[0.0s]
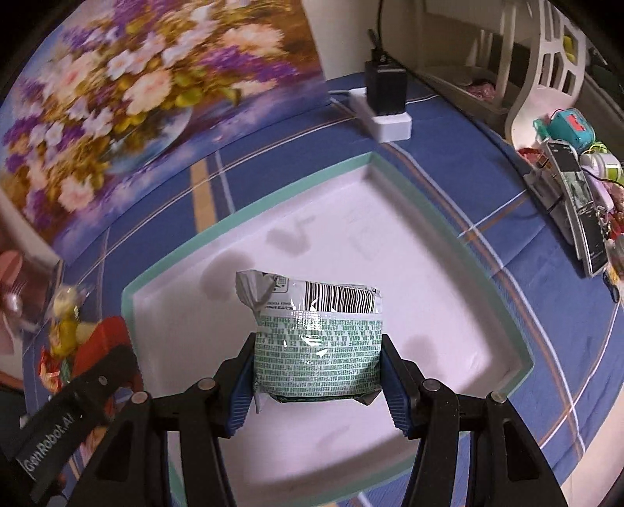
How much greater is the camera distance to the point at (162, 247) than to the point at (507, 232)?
2.5 inches
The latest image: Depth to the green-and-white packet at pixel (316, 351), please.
3.7 inches
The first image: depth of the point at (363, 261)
7.5 inches
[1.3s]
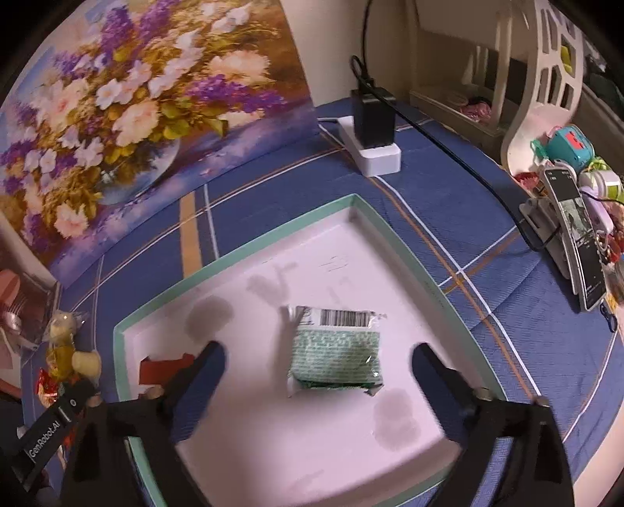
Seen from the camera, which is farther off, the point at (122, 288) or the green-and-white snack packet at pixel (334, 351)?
the point at (122, 288)
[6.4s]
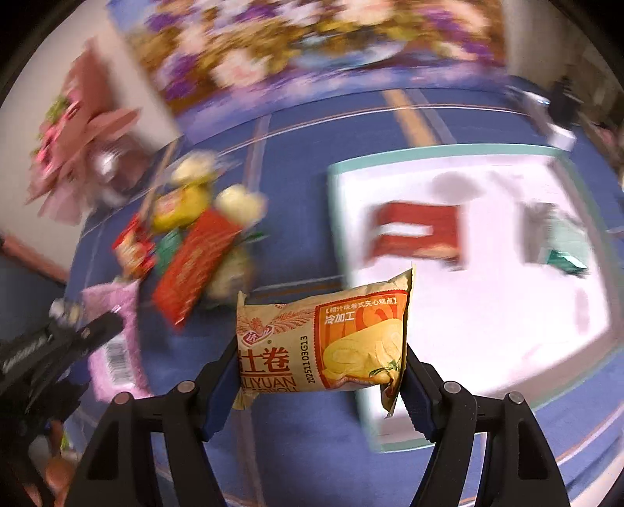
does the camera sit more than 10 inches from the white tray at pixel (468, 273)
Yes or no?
no
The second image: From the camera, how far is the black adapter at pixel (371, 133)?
8.8 inches
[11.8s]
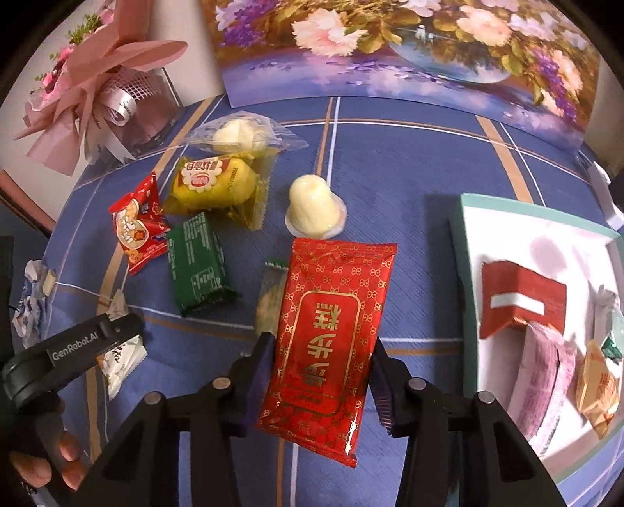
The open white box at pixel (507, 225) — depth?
6.0 inches
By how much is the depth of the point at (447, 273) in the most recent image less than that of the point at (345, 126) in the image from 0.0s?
4.8 inches
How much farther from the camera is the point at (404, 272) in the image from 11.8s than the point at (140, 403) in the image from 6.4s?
3.8 inches
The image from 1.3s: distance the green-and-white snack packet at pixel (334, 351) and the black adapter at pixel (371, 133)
8.7 inches
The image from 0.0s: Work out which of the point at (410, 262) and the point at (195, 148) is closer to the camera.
the point at (410, 262)
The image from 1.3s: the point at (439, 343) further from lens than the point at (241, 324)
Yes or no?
no
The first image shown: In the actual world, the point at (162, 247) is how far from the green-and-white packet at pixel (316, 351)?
9.7 inches
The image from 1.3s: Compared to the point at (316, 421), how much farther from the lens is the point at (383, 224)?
1.6 inches
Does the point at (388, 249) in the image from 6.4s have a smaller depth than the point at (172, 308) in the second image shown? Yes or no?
yes
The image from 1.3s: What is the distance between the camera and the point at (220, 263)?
7.9 inches
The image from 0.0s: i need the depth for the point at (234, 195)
9.9 inches
